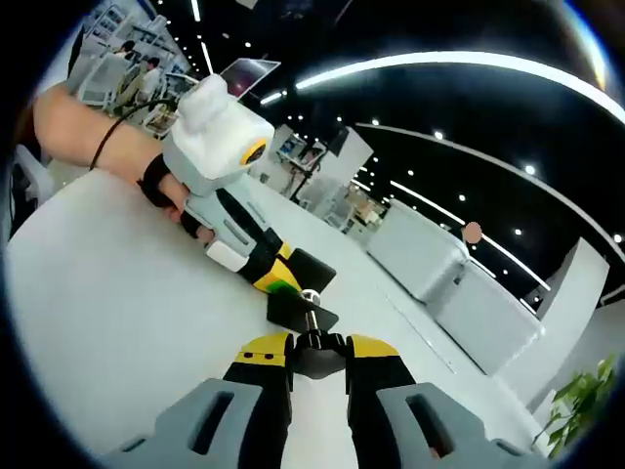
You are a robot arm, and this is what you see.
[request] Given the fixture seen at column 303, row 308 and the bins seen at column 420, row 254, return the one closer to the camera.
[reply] the fixture
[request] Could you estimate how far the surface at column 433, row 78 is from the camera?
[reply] 188.7 centimeters
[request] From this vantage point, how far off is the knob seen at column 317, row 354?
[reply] 9.8 centimeters
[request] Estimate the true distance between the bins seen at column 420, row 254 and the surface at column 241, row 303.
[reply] 74.1 centimeters
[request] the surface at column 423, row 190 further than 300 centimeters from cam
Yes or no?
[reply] yes
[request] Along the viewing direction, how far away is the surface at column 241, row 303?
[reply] 15.1 centimeters
